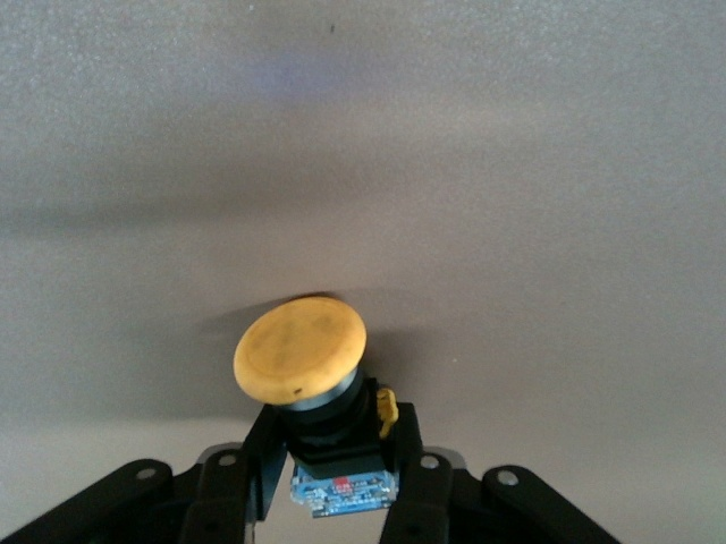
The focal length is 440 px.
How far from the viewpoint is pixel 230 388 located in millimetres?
156

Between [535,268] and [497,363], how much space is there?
0.039 m

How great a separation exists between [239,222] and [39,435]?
0.122 m

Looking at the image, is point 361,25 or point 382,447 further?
point 382,447

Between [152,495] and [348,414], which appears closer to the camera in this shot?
[152,495]

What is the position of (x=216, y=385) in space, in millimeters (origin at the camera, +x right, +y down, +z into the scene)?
(-53, 39, 155)

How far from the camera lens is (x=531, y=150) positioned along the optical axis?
0.380 ft

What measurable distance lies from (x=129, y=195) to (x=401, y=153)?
0.073 metres

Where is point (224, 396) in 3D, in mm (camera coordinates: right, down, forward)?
(-51, 43, 157)

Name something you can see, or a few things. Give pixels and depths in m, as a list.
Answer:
- button [301, 351]: 0.116 m

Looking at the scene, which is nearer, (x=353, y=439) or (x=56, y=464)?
(x=353, y=439)

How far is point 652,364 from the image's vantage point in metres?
0.161

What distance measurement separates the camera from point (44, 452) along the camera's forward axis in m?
0.169

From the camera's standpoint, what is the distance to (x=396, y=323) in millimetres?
144

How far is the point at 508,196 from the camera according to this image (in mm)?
123

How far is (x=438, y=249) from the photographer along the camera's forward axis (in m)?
0.130

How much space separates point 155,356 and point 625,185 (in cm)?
15.4

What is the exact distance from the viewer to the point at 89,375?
0.489 feet
